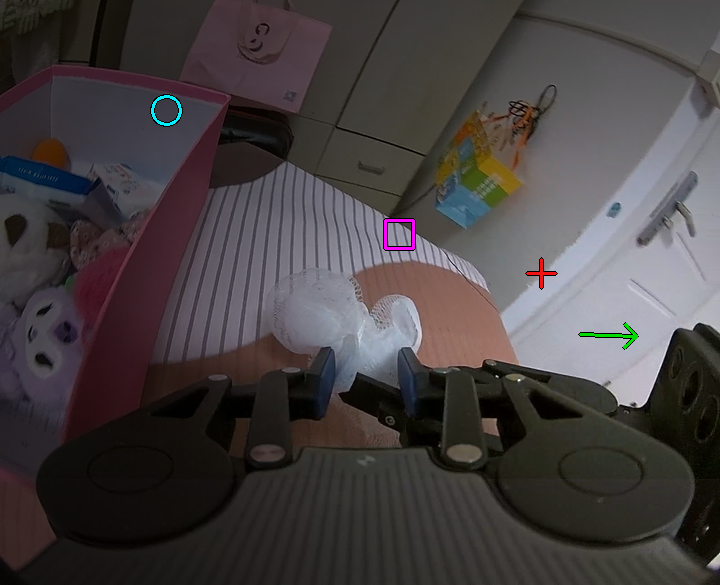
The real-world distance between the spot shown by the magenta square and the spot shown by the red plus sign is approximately 395 millimetres.
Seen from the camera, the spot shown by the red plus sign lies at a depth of 627 millimetres.
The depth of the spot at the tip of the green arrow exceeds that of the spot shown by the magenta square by 470 millimetres.
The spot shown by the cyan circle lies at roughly 228 millimetres from the camera.
